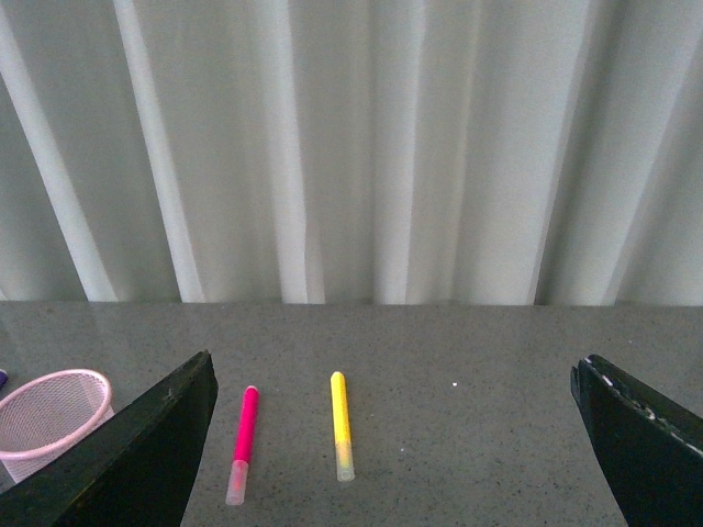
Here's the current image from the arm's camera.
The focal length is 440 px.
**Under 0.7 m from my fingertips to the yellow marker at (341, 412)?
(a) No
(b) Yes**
b

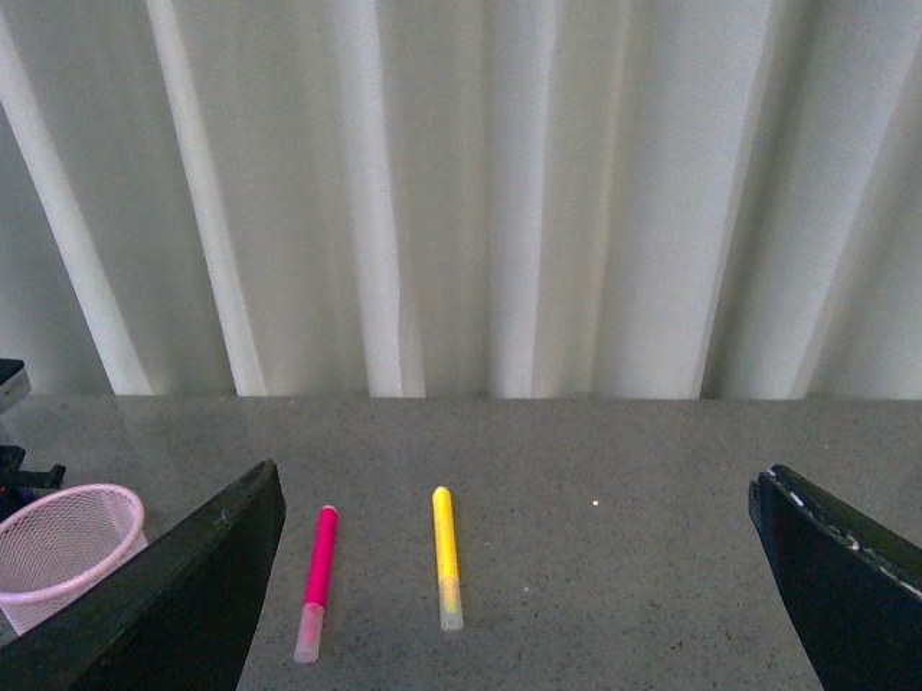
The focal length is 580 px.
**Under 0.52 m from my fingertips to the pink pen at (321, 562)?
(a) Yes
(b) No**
a

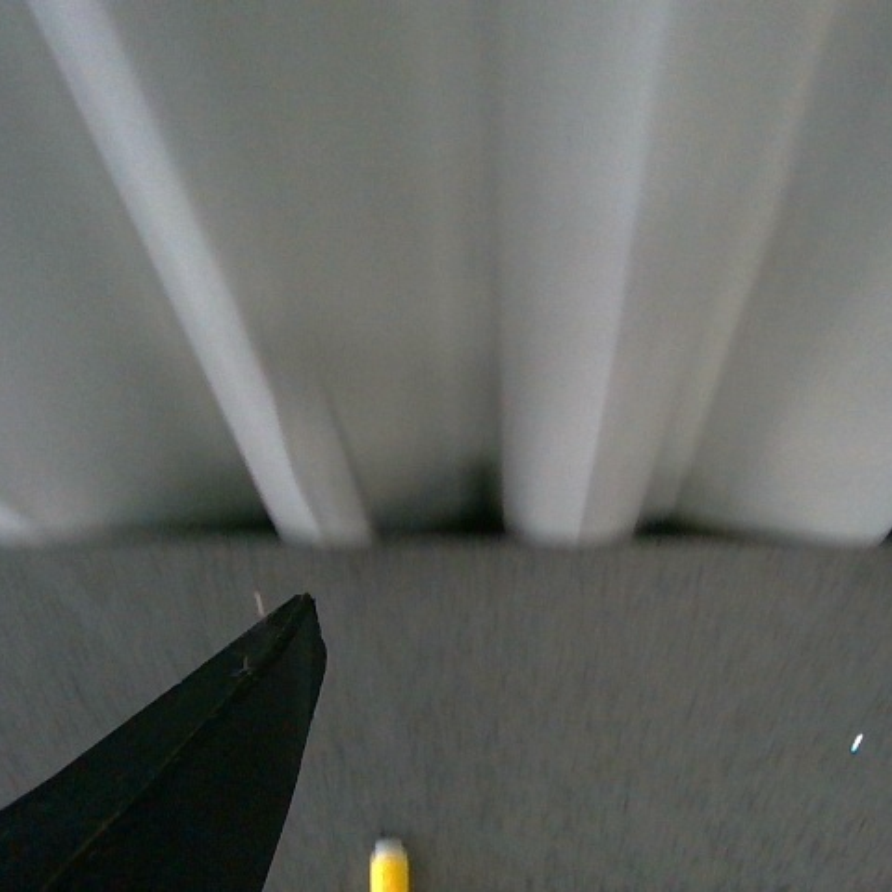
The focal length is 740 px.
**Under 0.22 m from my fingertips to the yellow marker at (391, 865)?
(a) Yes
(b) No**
b

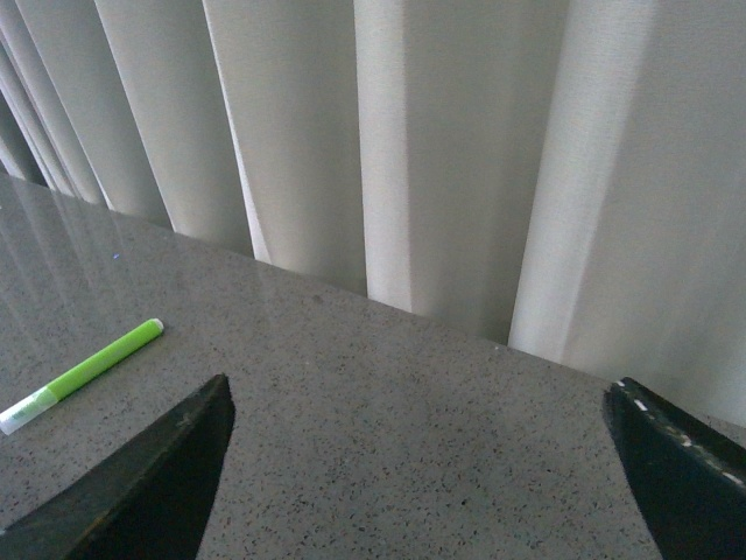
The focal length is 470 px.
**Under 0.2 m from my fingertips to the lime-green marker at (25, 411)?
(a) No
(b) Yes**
a

